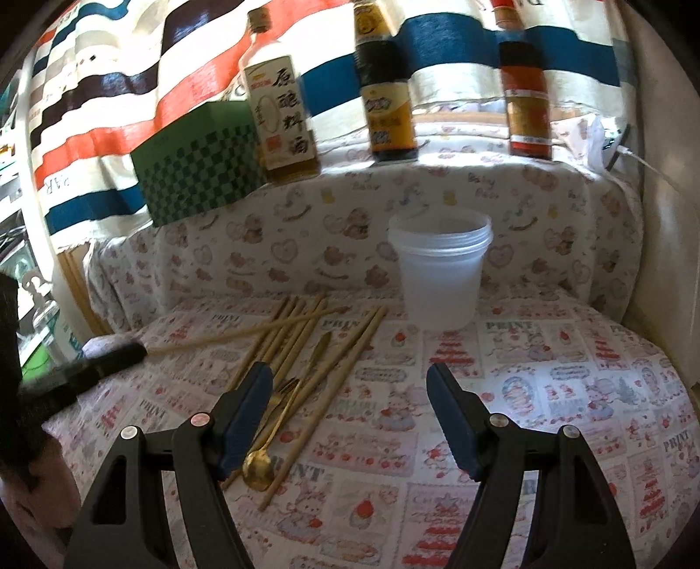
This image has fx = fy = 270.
<question>Need to know the nearer one: pixel 533,359 or pixel 421,335. Answer in a sentence.</question>
<answer>In the comparison between pixel 533,359 and pixel 421,335, the closer to the camera is pixel 533,359.</answer>
<question>Estimate depth: pixel 351,219. In mm, please. Answer in a sentence.</question>
<answer>The camera depth at pixel 351,219 is 291 mm.</answer>
<question>Tell me the distance between pixel 238,252 and pixel 533,359. In mm, please. Answer in a sentence.</question>
<answer>Pixel 533,359 lies at a distance from pixel 238,252 of about 363 mm.</answer>
<question>Which of pixel 554,360 or pixel 207,212 is the shorter distance from the camera? Answer in a sentence.</question>
<answer>In the depth comparison of pixel 554,360 and pixel 207,212, the closer one is pixel 554,360.</answer>
<question>distance between pixel 421,335 and pixel 554,360, in mm? Answer in a sentence.</question>
<answer>Pixel 421,335 and pixel 554,360 are 136 mm apart.</answer>
<question>Does pixel 332,483 fall at a range of less than 80 mm from the camera? Yes or no?</question>
<answer>No.</answer>
<question>How far away from the viewer does pixel 238,252 sit, in mm? Answer in a sentence.</question>
<answer>The distance between the lens and pixel 238,252 is 336 mm.</answer>
